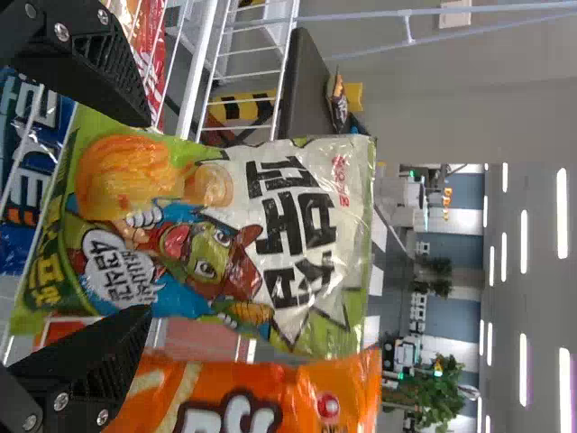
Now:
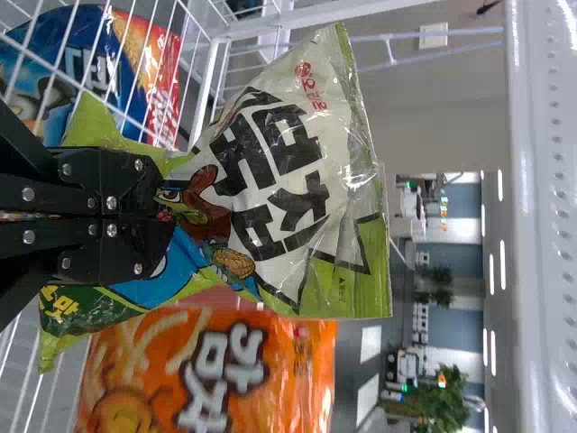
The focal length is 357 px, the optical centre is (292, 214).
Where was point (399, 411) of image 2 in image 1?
[395, 399]
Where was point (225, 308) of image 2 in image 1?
[220, 365]
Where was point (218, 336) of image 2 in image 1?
[208, 412]
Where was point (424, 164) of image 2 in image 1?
[435, 154]
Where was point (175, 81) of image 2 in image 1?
[158, 41]
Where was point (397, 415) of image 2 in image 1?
[393, 403]
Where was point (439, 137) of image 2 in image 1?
[454, 125]
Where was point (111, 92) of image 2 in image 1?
hidden
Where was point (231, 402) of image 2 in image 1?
out of view
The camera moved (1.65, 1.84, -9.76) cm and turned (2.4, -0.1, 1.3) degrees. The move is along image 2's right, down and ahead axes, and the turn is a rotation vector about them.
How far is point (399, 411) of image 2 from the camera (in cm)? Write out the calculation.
In image 1: (395, 399)
Lens distortion: small
Without the rotation = (395, 399) rotated by (-2.4, 0.1, -1.3) degrees = (402, 416)
Disparity in y = 416 - 411 = 5 px, too small to triangulate
Estimated depth ≈ 647.8 cm
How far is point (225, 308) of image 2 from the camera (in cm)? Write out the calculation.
In image 1: (220, 365)
Lens distortion: small
Without the rotation = (220, 365) rotated by (-2.4, 0.1, -1.3) degrees = (223, 385)
Disparity in y = 385 - 308 = 77 px
Pixels from centre = 385 - 214 = 171 px
Depth = (focal length × move down - pixels from centre × move ahead) / disparity = (357 × 1.84 - 171 × (-9.76)) / 77 = (656.88 - (-1668.96)) / 77 = 2325.84 / 77 = 30.2 cm
